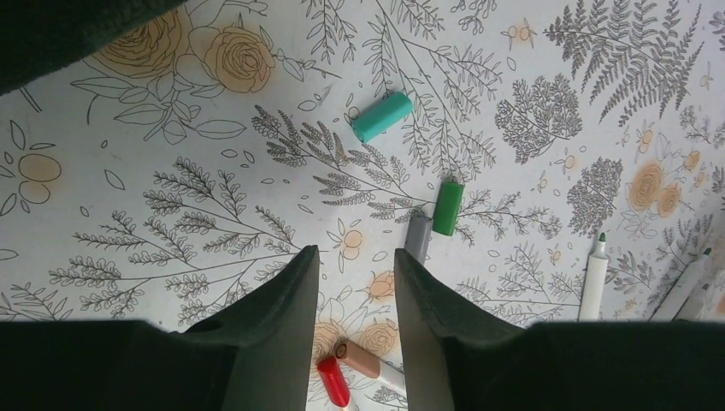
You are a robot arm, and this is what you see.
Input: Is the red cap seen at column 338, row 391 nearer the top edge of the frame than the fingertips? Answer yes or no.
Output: No.
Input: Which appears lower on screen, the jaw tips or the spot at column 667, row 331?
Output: The spot at column 667, row 331.
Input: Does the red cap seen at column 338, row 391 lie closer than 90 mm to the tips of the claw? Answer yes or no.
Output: No.
